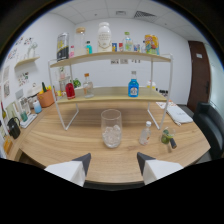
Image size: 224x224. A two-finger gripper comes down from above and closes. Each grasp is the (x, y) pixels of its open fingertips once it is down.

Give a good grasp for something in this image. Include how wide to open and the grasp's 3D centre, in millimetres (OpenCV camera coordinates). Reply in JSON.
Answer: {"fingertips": [[140, 129], [152, 131]], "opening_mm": 44, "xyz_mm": [123, 63, 288]}

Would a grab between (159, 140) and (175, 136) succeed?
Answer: Yes

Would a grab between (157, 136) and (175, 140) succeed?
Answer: Yes

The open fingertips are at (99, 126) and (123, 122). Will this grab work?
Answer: Yes

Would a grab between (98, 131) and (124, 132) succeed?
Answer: No

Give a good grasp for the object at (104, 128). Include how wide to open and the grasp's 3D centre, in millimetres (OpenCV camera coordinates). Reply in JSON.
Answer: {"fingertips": [[99, 129], [125, 121]], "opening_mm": 87, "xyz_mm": [2, 39, 266]}

